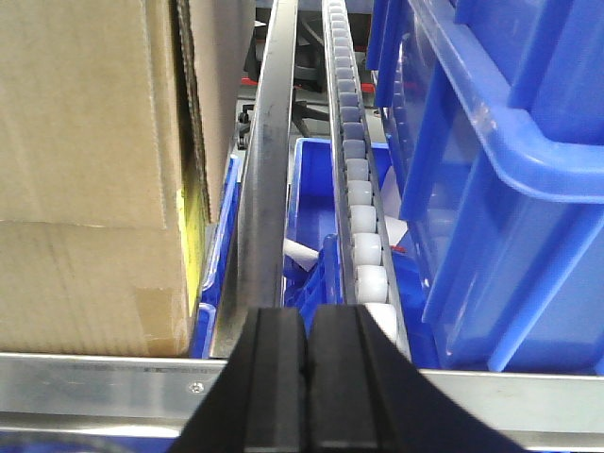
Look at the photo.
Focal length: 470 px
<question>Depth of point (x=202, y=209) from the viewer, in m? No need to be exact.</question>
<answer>0.27 meters</answer>
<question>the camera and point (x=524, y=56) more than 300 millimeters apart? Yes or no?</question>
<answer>no</answer>
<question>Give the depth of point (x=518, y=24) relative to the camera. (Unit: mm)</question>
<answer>211 millimeters</answer>
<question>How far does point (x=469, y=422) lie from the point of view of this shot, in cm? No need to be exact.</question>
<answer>7 centimeters</answer>
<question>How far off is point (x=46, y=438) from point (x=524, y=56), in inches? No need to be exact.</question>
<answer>14 inches</answer>
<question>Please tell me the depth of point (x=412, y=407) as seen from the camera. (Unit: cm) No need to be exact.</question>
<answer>7 centimeters</answer>
